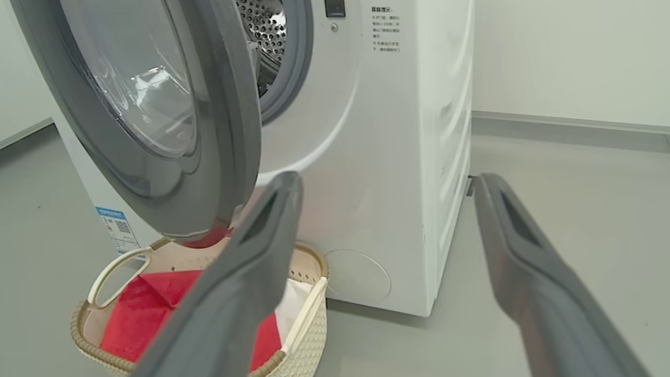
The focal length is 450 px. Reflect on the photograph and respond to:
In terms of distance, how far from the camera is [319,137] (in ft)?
1.84

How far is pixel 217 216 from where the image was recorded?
1.364 ft

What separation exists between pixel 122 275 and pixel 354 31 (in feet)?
1.48

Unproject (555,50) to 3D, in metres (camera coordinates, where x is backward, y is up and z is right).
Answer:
(-0.946, 0.307, 0.489)

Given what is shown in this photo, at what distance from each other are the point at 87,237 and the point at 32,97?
0.60 meters

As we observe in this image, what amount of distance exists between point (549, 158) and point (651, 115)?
0.23 meters

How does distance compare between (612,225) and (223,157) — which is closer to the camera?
(223,157)

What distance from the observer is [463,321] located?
665 mm

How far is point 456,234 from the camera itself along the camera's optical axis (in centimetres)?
84.1

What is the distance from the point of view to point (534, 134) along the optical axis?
3.800 feet

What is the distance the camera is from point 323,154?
1.816 ft

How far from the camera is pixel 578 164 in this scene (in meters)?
1.00

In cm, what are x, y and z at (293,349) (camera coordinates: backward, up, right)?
(-50.2, -17.9, -4.6)

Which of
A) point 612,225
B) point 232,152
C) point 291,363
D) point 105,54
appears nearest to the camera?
point 232,152

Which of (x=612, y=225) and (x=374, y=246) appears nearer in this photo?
(x=374, y=246)

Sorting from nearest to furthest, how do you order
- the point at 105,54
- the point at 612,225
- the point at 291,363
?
the point at 291,363 → the point at 105,54 → the point at 612,225

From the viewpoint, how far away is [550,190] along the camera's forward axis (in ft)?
3.04

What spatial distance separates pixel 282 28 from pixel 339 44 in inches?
3.19

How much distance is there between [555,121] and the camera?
103.4 centimetres

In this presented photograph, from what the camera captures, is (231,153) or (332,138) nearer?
(231,153)

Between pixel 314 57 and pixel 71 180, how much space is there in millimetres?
1013

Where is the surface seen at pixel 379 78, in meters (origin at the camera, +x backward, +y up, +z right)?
(-0.470, 0.118, 0.047)

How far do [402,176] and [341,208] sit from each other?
0.10m
